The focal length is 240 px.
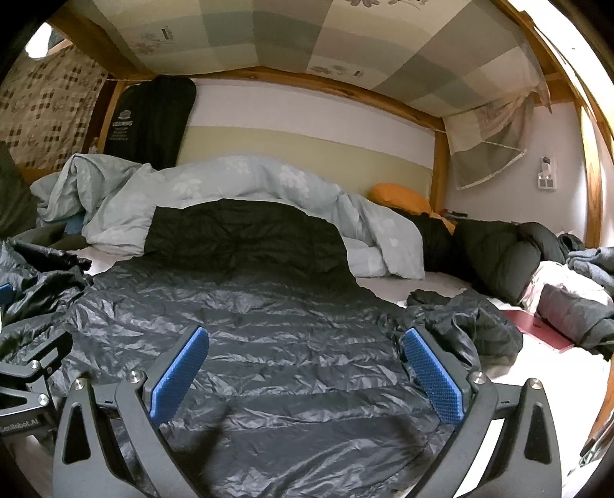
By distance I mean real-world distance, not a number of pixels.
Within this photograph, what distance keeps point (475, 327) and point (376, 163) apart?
1.19 metres

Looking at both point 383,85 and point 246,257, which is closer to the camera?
point 246,257

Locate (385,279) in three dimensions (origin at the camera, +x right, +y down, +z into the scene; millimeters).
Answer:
(225, 59, 649)

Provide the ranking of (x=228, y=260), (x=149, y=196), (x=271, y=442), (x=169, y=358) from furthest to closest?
1. (x=149, y=196)
2. (x=228, y=260)
3. (x=271, y=442)
4. (x=169, y=358)

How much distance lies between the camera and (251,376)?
172 millimetres

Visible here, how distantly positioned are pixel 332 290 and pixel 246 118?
39.45 inches

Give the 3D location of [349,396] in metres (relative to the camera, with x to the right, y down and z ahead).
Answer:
(0.033, 0.105, 0.156)

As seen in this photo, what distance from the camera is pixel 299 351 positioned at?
22.6 centimetres

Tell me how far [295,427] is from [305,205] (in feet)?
2.36

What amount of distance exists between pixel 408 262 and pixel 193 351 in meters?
0.71

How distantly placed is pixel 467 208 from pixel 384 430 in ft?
4.11

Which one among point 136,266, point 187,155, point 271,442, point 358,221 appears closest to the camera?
point 271,442

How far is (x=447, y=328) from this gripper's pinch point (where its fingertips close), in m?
0.12

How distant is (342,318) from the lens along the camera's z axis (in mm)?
337

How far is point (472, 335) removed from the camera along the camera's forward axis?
0.493ft

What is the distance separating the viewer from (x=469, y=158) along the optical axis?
2.973ft

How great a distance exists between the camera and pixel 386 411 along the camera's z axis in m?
0.14

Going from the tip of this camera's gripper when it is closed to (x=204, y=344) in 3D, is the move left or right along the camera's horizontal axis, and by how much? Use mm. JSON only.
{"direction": "left", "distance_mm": 53}

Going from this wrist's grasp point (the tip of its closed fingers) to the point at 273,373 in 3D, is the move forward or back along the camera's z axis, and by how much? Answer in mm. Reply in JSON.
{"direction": "forward", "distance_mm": 51}

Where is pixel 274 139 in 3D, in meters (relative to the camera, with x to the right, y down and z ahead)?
(-0.157, -0.588, 1.054)

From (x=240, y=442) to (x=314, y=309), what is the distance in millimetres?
263

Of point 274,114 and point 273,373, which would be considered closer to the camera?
point 273,373

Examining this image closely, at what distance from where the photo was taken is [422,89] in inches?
30.41

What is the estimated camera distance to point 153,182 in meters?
0.64

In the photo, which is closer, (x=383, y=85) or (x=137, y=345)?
(x=137, y=345)

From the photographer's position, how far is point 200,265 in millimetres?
468

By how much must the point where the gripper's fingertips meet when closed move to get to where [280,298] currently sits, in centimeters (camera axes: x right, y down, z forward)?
(-4.2, 2.5, 23.5)
